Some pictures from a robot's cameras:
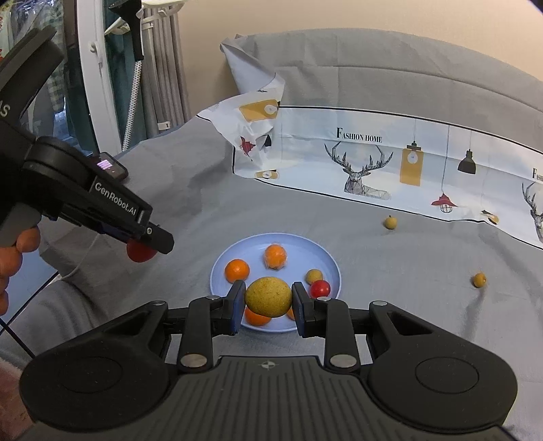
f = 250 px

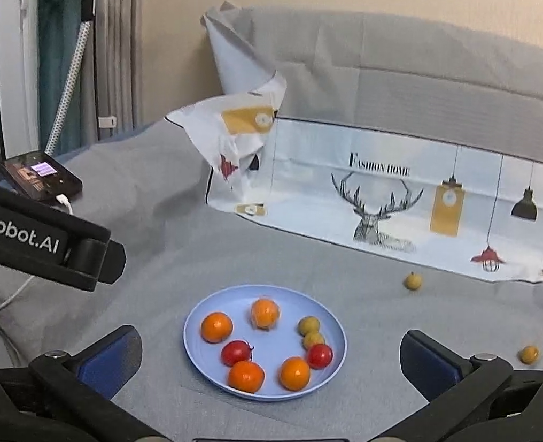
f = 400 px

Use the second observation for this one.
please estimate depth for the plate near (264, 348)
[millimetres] About 467 millimeters from the camera.
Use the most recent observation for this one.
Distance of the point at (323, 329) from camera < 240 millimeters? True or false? false
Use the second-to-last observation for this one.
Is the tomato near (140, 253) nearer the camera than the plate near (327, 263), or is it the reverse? The tomato, I think.
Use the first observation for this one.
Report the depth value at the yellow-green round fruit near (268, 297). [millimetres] Looks like 122 millimeters.
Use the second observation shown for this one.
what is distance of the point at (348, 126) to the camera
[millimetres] 789 millimeters.
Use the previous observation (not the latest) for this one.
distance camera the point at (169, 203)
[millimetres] It's about 448 millimeters away.
